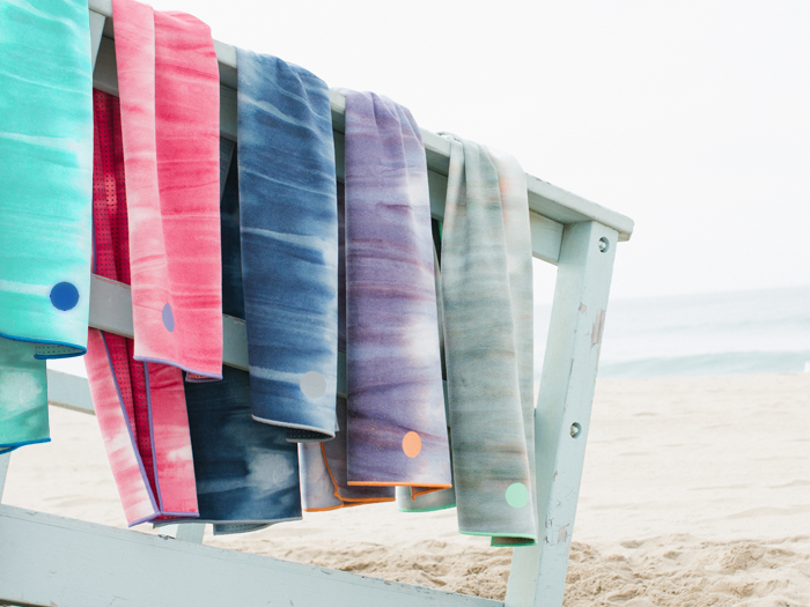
how far away is the navy blue towel at (289, 243) from the camera in this shot
(Unit: feet) Round it. Answer in JSON.
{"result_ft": 6}
How far off is the teal towel at (490, 342) from whoever took this picture (feet)? Round it. Answer in JSON.
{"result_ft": 6}
